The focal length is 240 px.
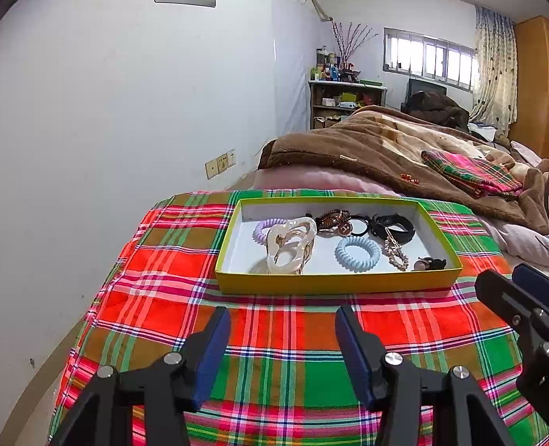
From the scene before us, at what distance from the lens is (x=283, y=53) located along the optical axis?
1561 millimetres

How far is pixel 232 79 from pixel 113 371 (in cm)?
143.8

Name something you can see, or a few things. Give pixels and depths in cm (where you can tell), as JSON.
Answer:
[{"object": "purple coil tie", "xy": [264, 230]}, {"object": "black wristband", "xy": [395, 226]}, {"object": "folded plaid cloth", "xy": [474, 172]}, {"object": "yellow-rimmed shallow box", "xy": [336, 283], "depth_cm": 22.7}, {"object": "light blue coil hair tie", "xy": [358, 254]}, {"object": "rhinestone clip", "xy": [395, 254], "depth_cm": 27.9}]

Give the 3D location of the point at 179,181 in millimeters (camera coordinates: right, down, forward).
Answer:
(-444, -201, 1069)

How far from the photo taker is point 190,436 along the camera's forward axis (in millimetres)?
123

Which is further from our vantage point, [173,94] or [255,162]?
[255,162]

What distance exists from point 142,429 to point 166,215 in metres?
0.330

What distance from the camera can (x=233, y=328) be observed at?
0.212m

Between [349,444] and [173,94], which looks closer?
[349,444]

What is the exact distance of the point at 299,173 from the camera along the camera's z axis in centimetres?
55.2

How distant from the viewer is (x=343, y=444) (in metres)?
0.115

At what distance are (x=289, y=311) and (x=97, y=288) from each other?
2.945ft

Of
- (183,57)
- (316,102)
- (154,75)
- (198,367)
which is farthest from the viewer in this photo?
(316,102)

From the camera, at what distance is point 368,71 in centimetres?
209.2

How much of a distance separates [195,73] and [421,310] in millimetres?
1217

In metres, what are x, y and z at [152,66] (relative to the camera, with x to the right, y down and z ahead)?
(-0.491, -0.649, 0.737)

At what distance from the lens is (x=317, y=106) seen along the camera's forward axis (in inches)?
86.62

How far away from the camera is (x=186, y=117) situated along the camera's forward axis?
998mm
